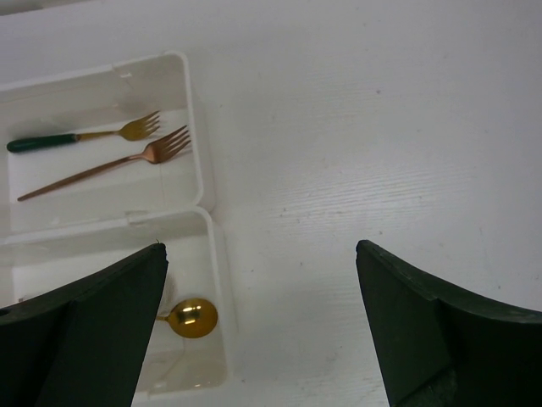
Prompt: Poking the thin handle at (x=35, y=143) so it moves away from the image's vertical centre line: right or left side?
Response: right

Prompt: Would you be wrong to say the thin handle is in neither the centre nor the left of the picture?
Response: yes

